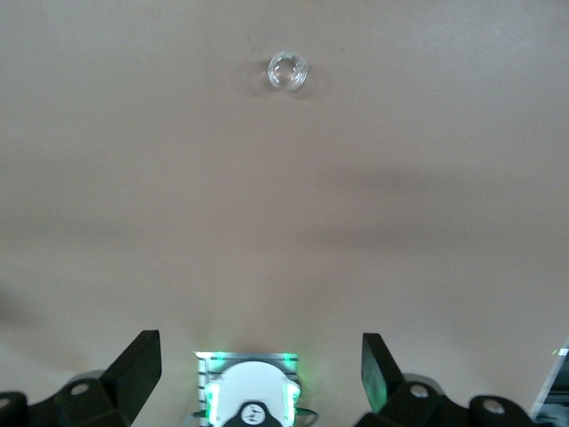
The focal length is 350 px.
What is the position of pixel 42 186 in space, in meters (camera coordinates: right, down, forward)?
(-0.381, -0.045, 0.531)

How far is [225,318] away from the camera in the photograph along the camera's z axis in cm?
64.4

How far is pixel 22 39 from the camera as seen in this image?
17.94 inches

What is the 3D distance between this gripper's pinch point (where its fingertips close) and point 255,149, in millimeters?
402

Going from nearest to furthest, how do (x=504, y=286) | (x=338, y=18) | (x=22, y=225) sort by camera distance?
(x=338, y=18)
(x=22, y=225)
(x=504, y=286)

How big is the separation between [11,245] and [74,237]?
0.105 metres

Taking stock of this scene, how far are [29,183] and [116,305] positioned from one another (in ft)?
0.815

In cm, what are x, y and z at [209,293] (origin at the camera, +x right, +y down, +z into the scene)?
(-14.0, 14.1, 62.2)

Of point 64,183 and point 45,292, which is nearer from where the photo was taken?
point 64,183

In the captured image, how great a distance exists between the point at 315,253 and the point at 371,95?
0.894 ft

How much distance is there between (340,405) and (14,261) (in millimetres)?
693

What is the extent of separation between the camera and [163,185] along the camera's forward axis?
542 millimetres

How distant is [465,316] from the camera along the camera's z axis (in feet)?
2.225

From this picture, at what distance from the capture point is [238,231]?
580 mm

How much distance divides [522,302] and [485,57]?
473 millimetres

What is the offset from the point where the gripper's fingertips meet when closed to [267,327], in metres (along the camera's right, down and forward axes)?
(-0.027, 0.157, 0.496)

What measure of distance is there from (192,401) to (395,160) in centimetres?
63.1

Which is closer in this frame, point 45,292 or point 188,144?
point 188,144

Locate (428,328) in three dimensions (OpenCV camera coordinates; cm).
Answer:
(28.5, 22.7, 68.4)

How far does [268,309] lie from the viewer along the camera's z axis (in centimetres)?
64.3

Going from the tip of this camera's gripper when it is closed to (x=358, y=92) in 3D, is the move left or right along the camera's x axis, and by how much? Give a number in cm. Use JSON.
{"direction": "right", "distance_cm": 11.8}

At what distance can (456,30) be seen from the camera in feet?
1.589

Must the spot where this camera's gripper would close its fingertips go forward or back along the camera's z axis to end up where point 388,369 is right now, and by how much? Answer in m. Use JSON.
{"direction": "back", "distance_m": 0.046}

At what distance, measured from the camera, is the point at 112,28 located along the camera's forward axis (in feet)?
1.500

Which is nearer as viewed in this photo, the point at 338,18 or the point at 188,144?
the point at 338,18

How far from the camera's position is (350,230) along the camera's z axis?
1.944 feet

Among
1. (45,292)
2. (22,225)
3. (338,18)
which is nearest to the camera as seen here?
(338,18)
